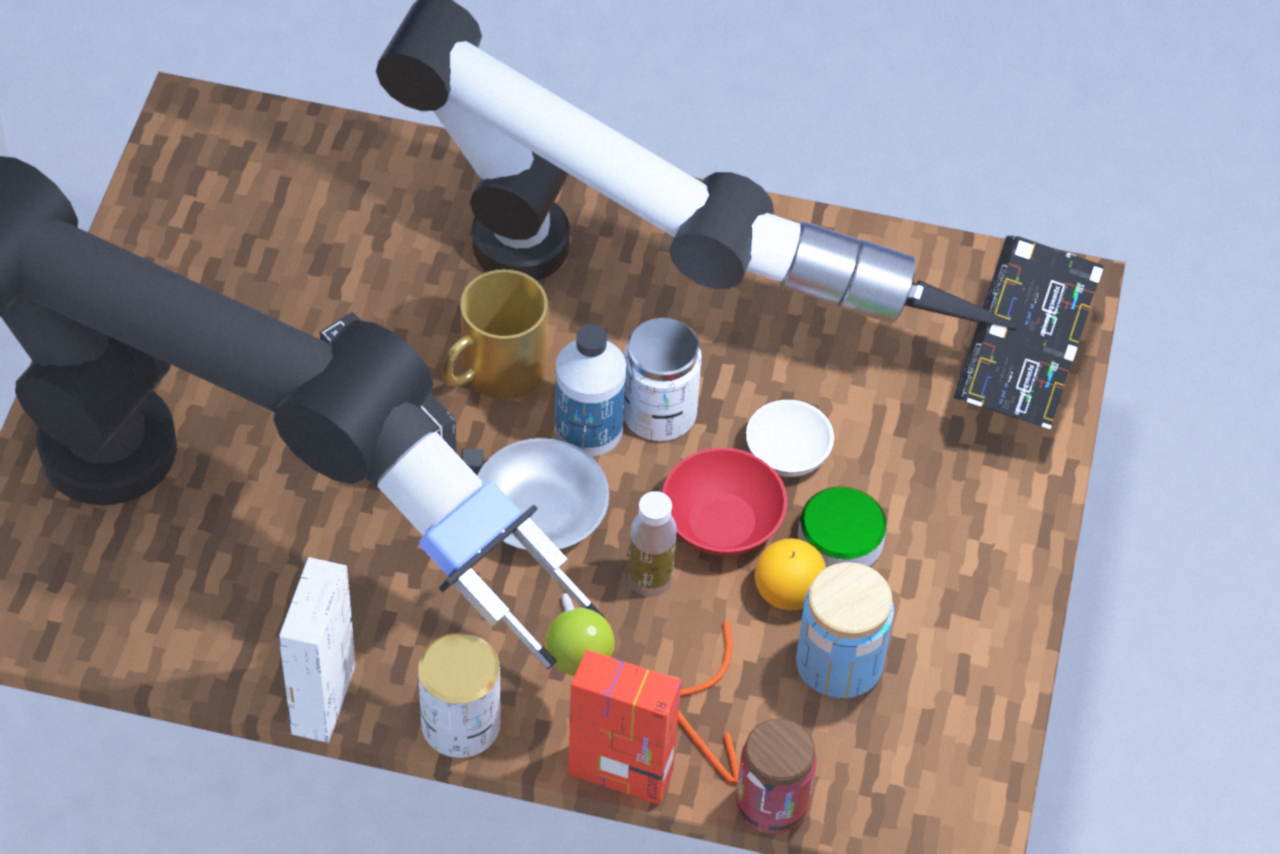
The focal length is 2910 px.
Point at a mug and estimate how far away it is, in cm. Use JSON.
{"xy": [501, 335], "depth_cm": 299.4}
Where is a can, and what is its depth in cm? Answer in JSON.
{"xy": [459, 695], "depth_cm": 262.6}
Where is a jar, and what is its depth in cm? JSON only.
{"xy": [844, 631], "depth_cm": 266.5}
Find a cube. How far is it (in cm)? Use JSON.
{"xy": [473, 459], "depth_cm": 288.3}
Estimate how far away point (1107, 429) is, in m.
4.119
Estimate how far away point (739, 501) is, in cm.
288.5
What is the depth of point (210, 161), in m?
3.121
